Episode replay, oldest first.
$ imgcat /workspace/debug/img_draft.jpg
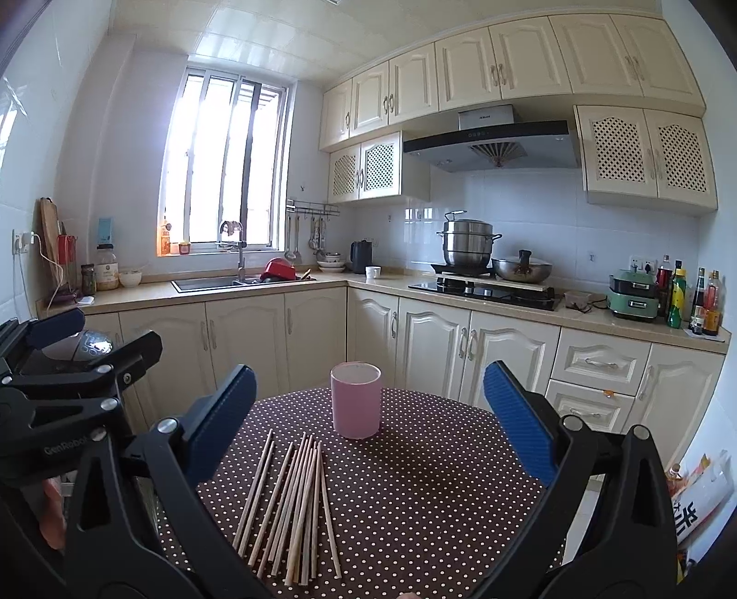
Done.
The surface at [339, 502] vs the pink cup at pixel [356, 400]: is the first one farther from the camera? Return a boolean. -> false
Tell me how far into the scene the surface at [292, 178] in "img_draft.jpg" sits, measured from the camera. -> 1.98 m
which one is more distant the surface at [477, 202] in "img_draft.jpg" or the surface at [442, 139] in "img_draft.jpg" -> the surface at [477, 202] in "img_draft.jpg"
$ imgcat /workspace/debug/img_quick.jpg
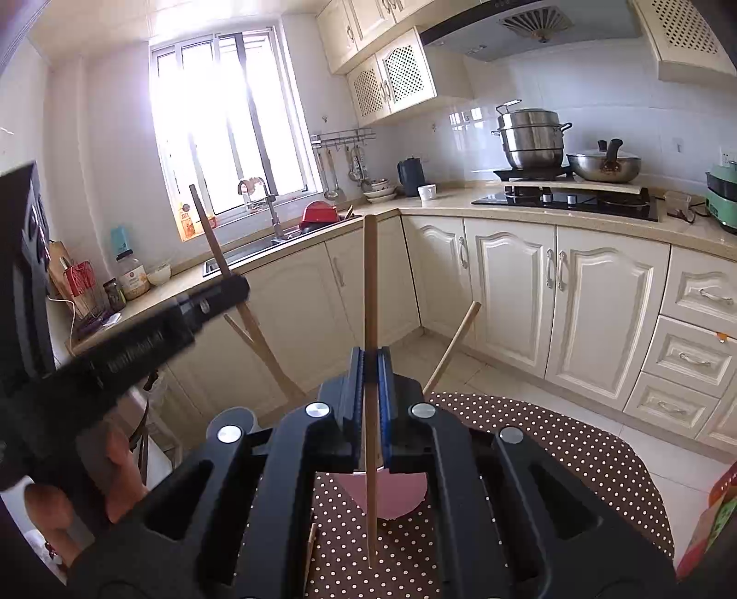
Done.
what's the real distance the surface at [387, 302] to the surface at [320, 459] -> 1.42 m
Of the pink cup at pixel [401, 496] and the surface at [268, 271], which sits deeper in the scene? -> the surface at [268, 271]
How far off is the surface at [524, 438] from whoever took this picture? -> 0.06 m
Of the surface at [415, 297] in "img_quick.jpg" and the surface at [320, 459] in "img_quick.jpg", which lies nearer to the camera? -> the surface at [320, 459] in "img_quick.jpg"
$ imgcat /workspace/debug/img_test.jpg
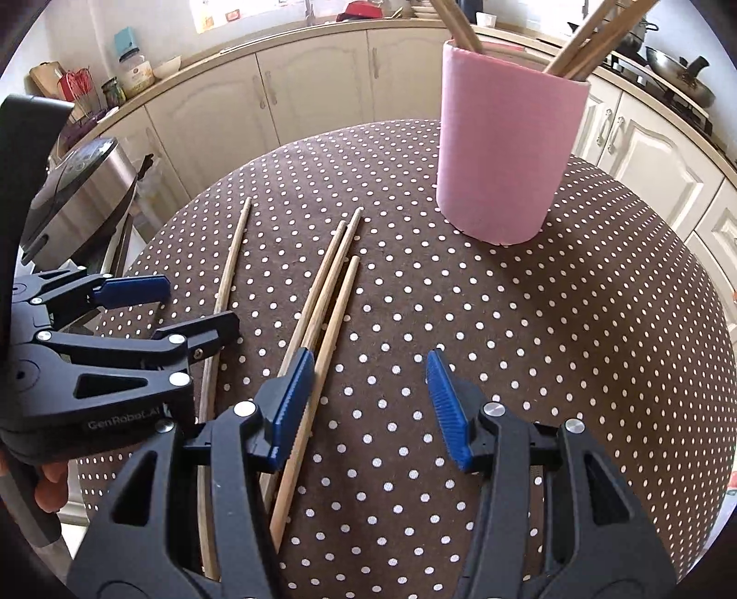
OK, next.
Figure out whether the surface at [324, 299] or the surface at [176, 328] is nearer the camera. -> the surface at [176, 328]
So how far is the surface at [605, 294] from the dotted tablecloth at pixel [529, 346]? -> 0.07 m
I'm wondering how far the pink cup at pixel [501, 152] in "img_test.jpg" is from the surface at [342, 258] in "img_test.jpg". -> 0.10 m
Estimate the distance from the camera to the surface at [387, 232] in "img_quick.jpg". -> 1.39 m
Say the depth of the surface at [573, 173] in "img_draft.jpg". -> 1.21 m
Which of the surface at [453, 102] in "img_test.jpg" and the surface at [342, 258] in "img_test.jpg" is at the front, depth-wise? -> the surface at [453, 102] in "img_test.jpg"
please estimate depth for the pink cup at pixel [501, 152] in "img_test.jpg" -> 0.12 m
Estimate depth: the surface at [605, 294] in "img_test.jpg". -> 0.13 m
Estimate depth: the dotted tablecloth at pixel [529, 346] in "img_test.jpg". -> 0.12 m
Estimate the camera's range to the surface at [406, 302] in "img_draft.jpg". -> 1.43 m
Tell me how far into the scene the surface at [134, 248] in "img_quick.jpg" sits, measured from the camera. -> 1.15 m
